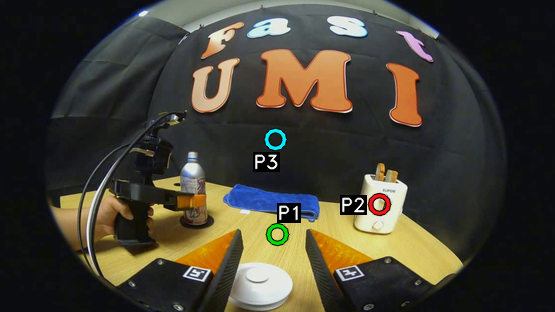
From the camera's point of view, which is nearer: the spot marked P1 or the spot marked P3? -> spot marked P1
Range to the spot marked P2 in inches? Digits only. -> 12.4
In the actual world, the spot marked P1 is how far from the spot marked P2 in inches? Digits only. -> 10.8
